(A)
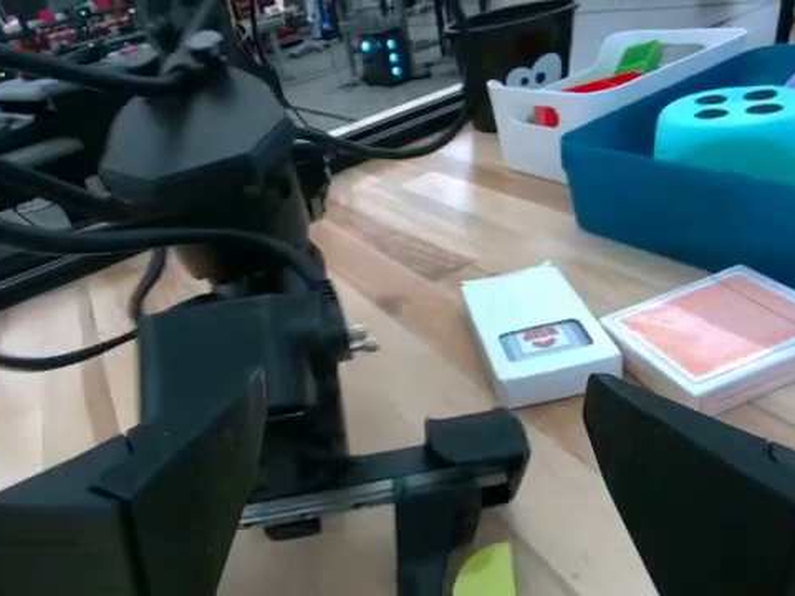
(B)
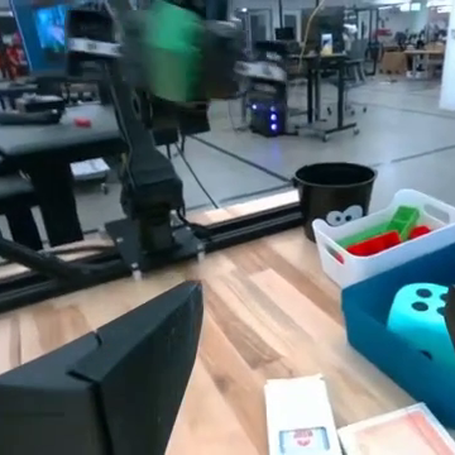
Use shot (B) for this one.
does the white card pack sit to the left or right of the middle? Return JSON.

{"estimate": "right"}

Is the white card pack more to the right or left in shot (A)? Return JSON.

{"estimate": "right"}

